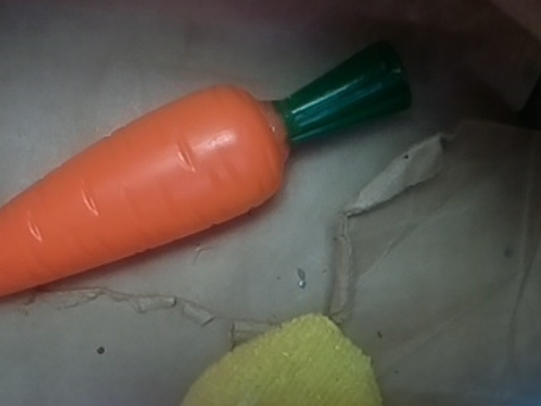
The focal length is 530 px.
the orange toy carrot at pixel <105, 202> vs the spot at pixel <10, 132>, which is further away spot at pixel <10, 132>
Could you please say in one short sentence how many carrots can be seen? There is one carrot.
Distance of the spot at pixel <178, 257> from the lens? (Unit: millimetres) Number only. 140
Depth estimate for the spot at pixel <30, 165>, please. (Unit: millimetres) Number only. 137
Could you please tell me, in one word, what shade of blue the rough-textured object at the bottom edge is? Yellow
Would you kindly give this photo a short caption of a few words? Shiny carrot on a worn grey surface
